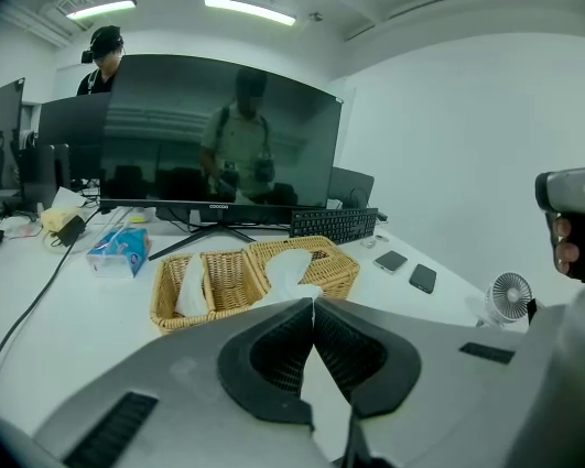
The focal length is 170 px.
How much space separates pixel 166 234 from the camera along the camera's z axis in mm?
428

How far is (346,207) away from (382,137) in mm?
1420

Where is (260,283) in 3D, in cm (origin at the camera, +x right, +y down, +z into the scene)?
(-4.5, 6.9, 22.8)

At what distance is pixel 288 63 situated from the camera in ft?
6.276

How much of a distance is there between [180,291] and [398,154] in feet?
5.888

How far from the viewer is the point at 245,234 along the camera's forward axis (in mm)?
529

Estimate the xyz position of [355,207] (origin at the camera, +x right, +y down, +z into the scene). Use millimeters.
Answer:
(266, -110, 664)

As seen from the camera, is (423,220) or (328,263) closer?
(328,263)

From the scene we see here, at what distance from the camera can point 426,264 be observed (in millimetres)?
517

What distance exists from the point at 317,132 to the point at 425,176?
1229mm

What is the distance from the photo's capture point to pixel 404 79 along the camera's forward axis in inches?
41.53

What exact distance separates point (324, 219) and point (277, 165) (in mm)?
206

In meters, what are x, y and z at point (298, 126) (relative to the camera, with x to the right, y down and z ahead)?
(0.010, -0.286, 0.386)

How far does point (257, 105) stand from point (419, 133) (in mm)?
1509

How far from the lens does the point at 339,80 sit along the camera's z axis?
1839mm

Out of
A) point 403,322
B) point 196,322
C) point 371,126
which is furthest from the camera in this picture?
point 371,126

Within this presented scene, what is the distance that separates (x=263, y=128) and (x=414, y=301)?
1.883ft

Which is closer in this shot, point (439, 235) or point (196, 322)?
point (196, 322)

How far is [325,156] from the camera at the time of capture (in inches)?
17.63

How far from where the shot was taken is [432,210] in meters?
1.041

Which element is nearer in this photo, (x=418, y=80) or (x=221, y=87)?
(x=221, y=87)

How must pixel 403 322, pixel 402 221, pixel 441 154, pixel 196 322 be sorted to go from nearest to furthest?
pixel 403 322 → pixel 196 322 → pixel 441 154 → pixel 402 221

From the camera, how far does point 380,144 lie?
146.8 cm
